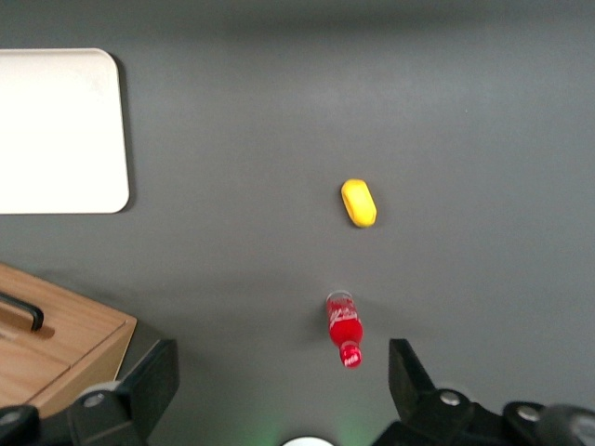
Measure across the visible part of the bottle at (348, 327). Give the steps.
Actual size ≈ 5.0 cm
Edge pixels: (329, 334), (361, 323)
Apparent size = √((361 - 329)² + (334 - 323)²) = 34 px
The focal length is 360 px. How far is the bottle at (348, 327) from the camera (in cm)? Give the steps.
Depth = focal length · actual size / apparent size = 360 · 5.0 / 34 = 52.9 cm
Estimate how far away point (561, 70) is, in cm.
58.5
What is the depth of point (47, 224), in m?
0.63
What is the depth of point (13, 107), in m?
0.59
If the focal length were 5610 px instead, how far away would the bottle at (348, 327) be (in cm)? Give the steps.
Depth = focal length · actual size / apparent size = 5610 · 5.0 / 34 = 825.0 cm
